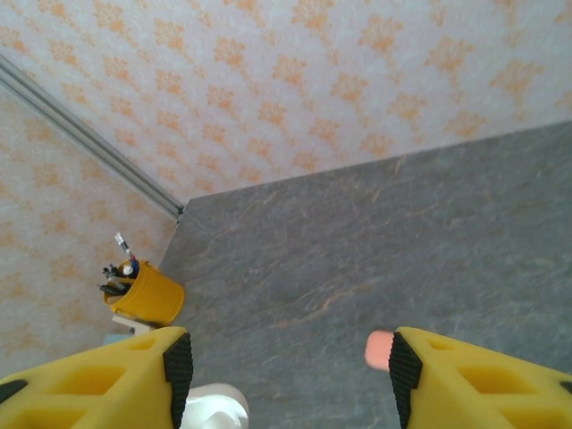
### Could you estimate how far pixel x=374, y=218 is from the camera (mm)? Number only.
570

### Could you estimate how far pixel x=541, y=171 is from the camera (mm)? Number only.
470

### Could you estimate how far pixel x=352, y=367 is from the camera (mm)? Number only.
449

